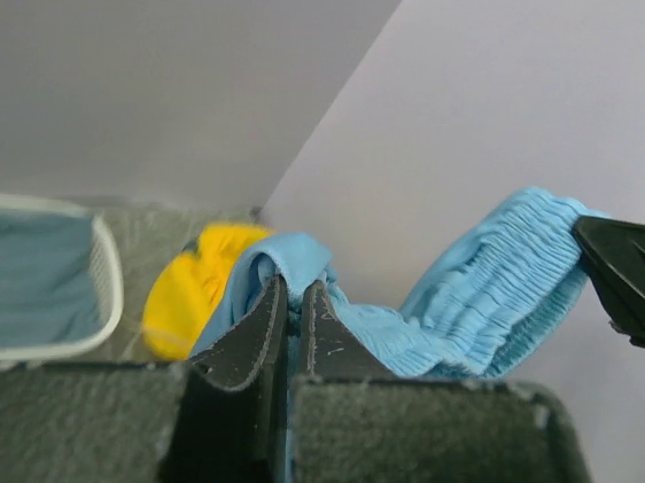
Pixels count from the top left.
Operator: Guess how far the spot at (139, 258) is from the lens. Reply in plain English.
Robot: Close to 77.0cm.
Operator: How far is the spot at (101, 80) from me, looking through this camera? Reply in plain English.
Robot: The camera is 62.0cm from the spot at (101, 80).
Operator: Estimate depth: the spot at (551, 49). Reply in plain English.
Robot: About 61.0cm from the camera.
